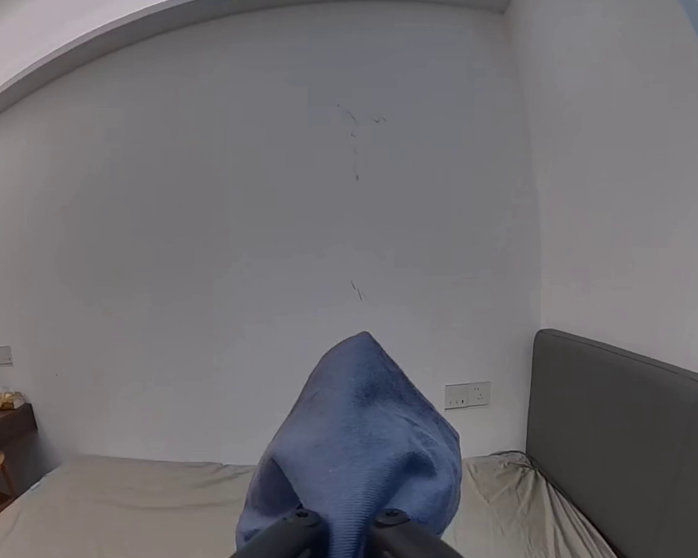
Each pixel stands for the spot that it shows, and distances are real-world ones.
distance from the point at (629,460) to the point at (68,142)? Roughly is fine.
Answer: about 229 cm
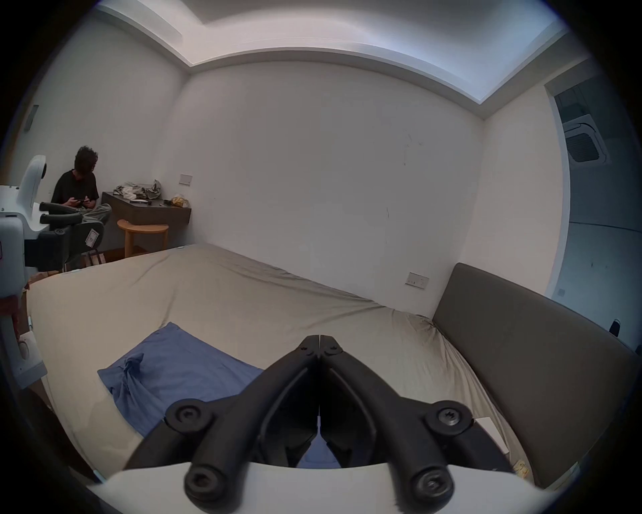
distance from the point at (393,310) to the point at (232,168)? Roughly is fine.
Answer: about 169 cm
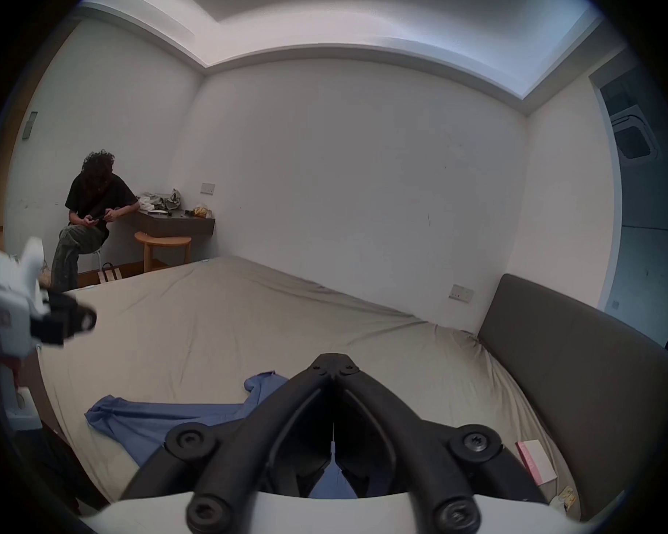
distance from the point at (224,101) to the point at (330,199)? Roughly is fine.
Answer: about 155 cm
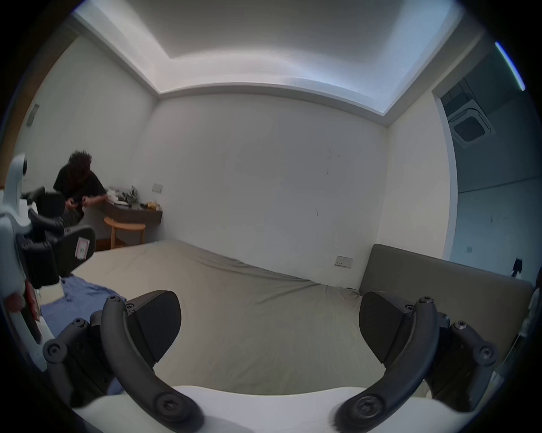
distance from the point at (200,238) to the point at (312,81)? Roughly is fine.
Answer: about 218 cm
